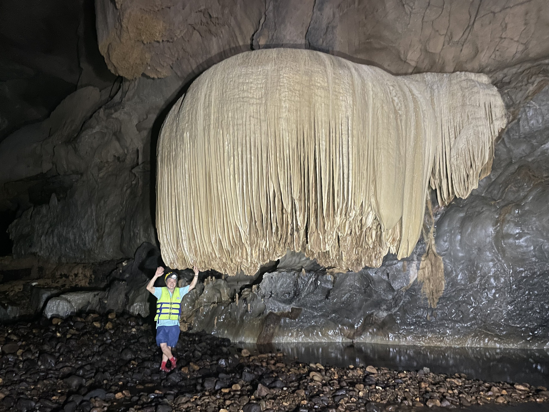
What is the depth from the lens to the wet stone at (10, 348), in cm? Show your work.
Opposite edges: (1, 349), (18, 346)
Physical span parallel to the image plane ≈ 18.8 cm
Span in pixels = √((18 - 1)² + (349 - 346)²) = 17 px
Focal length ≈ 390 px
Depth = focal length × physical span / span in pixels = 390 × 18.8 / 17 = 431.3 cm
